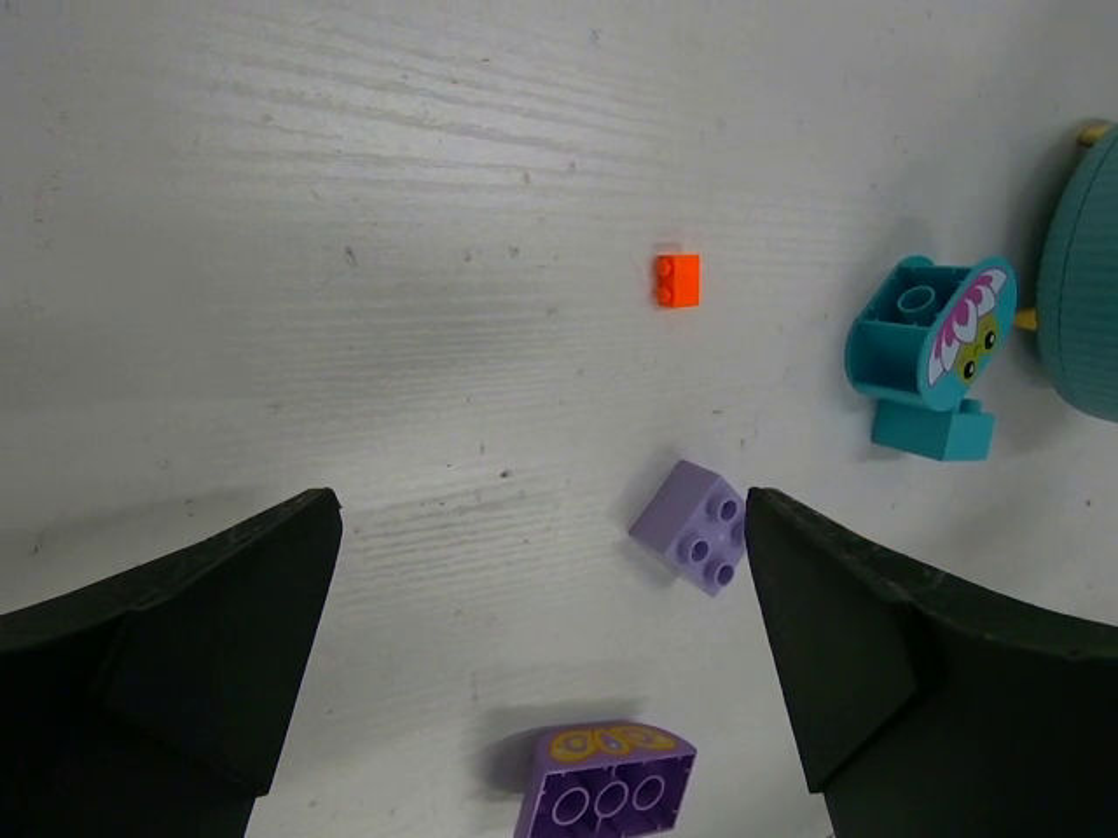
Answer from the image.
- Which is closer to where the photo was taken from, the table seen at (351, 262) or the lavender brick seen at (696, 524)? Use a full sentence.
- Comparing the table seen at (351, 262) with the lavender brick seen at (696, 524), the nearer to the camera is the table.
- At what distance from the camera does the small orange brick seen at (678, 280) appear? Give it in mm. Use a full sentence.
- Measured from the camera, the small orange brick seen at (678, 280) is 206 mm away.
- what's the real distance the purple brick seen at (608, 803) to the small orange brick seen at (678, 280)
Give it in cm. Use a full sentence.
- The purple brick seen at (608, 803) and the small orange brick seen at (678, 280) are 17.1 cm apart.
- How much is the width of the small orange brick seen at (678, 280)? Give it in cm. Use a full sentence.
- The small orange brick seen at (678, 280) is approximately 1.4 cm in width.
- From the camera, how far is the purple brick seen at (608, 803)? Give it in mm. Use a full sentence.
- Seen from the camera, the purple brick seen at (608, 803) lies at a depth of 224 mm.
